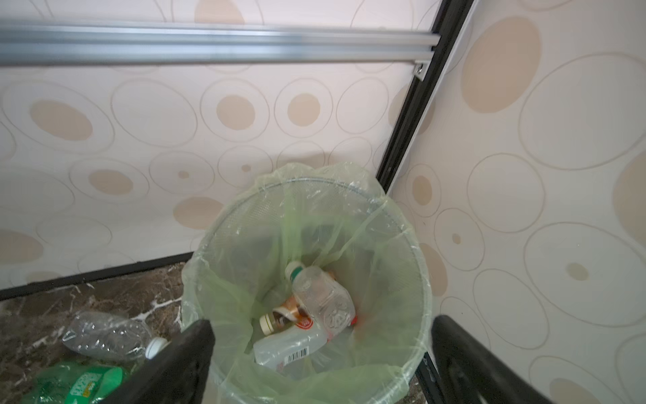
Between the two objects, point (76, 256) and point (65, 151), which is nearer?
point (65, 151)

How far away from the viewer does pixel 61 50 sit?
231mm

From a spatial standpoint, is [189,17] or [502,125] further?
[502,125]

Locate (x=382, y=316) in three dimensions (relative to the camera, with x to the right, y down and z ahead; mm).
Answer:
(89, 163, 337)

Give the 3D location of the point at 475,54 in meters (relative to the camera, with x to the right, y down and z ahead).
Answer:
(0.220, -0.196, 0.325)

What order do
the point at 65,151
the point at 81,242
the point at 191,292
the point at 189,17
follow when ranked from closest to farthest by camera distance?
the point at 191,292 < the point at 189,17 < the point at 65,151 < the point at 81,242

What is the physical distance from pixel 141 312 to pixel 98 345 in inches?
2.91

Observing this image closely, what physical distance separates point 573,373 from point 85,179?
0.733 metres

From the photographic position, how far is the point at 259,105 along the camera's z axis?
0.367 metres

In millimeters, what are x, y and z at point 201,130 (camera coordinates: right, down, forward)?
(-199, -106, 370)

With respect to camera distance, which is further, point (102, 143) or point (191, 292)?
point (102, 143)

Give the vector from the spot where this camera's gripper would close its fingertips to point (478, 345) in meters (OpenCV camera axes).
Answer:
(0.051, -0.006, -0.021)

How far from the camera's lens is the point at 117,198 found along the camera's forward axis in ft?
1.362

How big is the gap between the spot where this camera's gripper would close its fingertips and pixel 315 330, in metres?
0.325

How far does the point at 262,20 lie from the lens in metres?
0.286

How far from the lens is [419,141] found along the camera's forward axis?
458mm

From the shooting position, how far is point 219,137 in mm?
387

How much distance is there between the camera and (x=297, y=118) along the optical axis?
15.84 inches

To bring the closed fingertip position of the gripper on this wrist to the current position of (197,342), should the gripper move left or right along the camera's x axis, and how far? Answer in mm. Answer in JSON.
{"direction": "left", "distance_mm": 47}

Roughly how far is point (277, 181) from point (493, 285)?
1.181 ft

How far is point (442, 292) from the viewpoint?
449mm

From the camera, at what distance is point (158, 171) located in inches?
15.76

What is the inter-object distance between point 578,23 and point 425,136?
23.0cm

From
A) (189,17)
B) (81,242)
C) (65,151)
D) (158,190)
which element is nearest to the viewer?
(189,17)

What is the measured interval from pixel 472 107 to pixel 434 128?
78mm

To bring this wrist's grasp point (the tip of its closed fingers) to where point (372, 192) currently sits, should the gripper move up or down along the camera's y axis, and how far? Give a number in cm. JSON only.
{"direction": "up", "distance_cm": 6.1}

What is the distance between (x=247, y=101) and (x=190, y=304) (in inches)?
10.93
